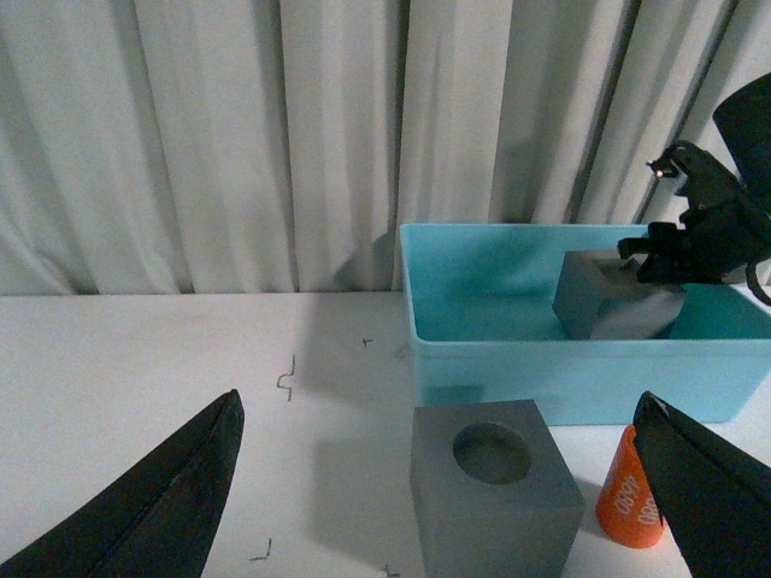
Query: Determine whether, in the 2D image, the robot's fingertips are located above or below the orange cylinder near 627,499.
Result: Above
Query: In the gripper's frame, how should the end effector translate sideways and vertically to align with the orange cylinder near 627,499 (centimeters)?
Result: 15.4 cm to the right, then 20.9 cm down
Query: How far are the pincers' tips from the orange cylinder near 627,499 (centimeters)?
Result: 29.2 cm
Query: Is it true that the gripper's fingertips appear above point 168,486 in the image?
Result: Yes
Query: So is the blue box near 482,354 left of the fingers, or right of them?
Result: Right
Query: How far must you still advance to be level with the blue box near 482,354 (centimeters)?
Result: 22.5 cm
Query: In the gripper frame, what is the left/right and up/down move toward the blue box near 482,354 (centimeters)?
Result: 6.8 cm to the right, then 15.8 cm down
